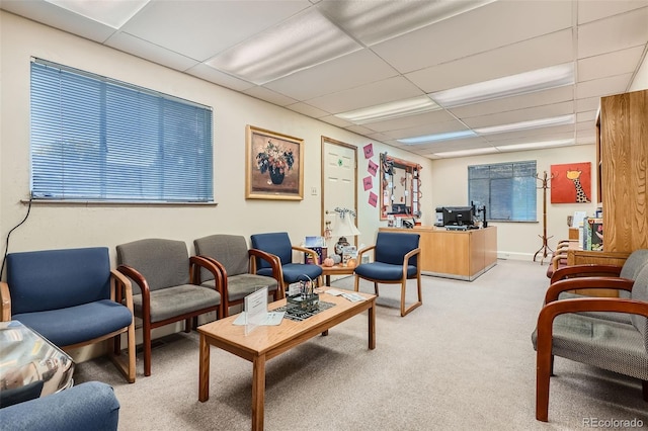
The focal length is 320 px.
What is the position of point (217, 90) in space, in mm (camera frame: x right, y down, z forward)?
(-1132, -1326, 3443)

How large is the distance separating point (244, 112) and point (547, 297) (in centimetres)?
333

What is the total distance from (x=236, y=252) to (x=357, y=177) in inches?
108

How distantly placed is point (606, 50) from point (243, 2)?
288 cm

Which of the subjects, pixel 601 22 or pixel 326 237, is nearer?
pixel 601 22

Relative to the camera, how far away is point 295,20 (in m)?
2.28

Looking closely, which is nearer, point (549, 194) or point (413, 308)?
point (413, 308)

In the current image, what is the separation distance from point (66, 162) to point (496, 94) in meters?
4.19

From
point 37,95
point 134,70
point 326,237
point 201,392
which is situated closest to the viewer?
point 201,392

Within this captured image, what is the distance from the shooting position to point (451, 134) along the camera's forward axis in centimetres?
555

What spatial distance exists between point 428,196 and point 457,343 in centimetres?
578

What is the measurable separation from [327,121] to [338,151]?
0.50 m

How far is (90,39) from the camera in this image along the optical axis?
8.34 ft

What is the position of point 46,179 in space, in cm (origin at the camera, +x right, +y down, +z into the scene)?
(-200, -26, 234)

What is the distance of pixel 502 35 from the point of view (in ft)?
8.02

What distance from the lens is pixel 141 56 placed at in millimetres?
2795

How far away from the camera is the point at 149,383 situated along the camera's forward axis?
2.15 m

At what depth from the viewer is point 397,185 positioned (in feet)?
22.1

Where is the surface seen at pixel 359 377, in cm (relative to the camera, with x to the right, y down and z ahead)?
(24, 110, 219)

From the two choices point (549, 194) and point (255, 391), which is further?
point (549, 194)

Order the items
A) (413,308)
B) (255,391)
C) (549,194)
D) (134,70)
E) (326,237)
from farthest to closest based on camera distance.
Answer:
(549,194) > (326,237) > (413,308) > (134,70) > (255,391)

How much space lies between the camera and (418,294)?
3.80 meters

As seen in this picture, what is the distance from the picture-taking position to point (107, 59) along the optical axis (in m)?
2.63
